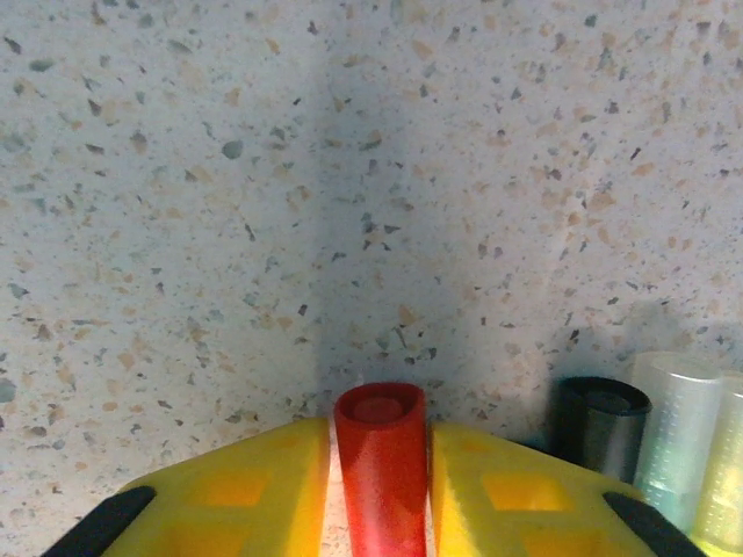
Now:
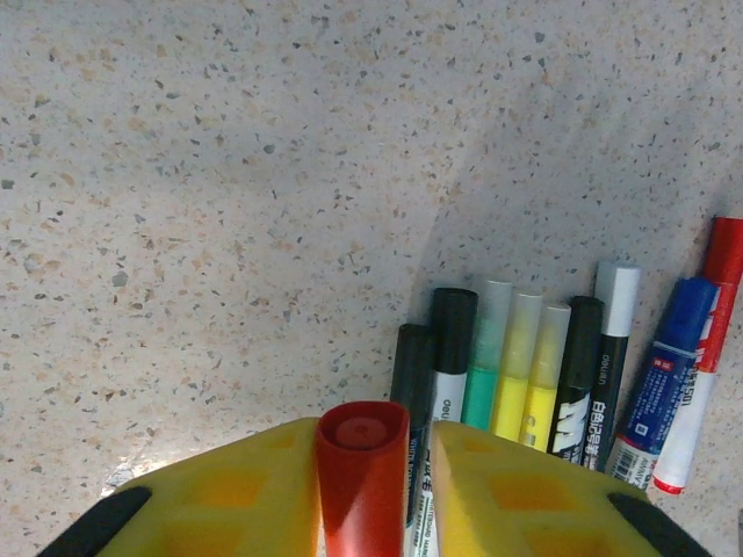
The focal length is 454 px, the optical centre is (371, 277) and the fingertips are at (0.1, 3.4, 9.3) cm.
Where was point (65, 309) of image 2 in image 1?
out of view
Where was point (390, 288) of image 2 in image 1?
[477, 382]
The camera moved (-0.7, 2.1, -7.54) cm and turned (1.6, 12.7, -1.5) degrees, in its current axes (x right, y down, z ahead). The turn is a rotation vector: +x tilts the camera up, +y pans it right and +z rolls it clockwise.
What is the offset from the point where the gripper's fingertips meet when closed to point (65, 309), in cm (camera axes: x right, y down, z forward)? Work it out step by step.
In image 1: out of view, so can't triangulate
Depth by eye ≈ 13.8 cm
Right of the camera = (x - centre x) × depth / focal length = (65 - 371) × 13.8 / 454 = -9.3 cm
Down from the camera = (y - centre y) × depth / focal length = (309 - 277) × 13.8 / 454 = 1.0 cm
Offset = (right, down, depth) - fingertips = (-9.3, 1.0, 13.8) - (0.1, 3.4, 9.3) = (-9.4, -2.4, 4.5) cm
Between the fingers? no
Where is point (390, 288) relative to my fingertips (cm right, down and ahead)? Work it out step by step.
In image 1: (477, 382)
Lens distortion: small
Corrected for the turn = (477, 382) rotated by (-1.6, -12.7, 1.5) degrees = (372, 394)
Parallax in y = 394 - 288 = 106 px
Pixels from centre = 394 - 277 = 117 px
Depth = (focal length × move down - pixels from centre × move ahead) / parallax = (454 × 2.1 - 117 × (-7.54)) / 106 = (953.4 - (-882.18)) / 106 = 1835.58 / 106 = 17.3 cm
Right of the camera = (x - centre x) × depth / focal length = (390 - 371) × 17.3 / 454 = 0.7 cm
Down from the camera = (y - centre y) × depth / focal length = (288 - 277) × 17.3 / 454 = 0.4 cm
Offset = (right, down, depth) - fingertips = (0.7, 0.4, 17.3) - (0.1, 3.4, 9.3) = (0.6, -3.0, 8.0) cm
Between the fingers? no
